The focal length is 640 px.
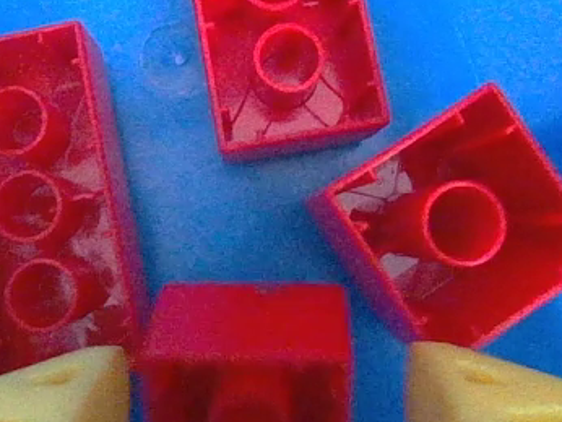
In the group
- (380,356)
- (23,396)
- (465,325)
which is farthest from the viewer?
(380,356)

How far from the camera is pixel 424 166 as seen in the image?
123mm

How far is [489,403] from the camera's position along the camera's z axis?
7.4 cm

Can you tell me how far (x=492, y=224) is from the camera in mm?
98

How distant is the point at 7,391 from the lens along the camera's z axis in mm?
76

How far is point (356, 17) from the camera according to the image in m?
0.11

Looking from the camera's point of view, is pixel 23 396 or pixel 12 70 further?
pixel 12 70

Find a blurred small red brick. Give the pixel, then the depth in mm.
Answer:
(247, 393), 89 mm

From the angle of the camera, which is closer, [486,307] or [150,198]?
[486,307]

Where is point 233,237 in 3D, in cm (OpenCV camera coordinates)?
(-1.0, 0.5, 13.1)

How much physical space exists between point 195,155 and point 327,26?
38 mm

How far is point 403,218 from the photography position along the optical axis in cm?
10.5

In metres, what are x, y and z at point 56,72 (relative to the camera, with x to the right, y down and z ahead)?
(-0.043, -0.026, 0.118)

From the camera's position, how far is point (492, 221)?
9.9 cm

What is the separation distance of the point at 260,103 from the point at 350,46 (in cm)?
1.9

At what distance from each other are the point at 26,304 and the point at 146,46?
58 mm

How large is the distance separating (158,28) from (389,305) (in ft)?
0.24

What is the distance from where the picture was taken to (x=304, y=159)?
13.2 centimetres
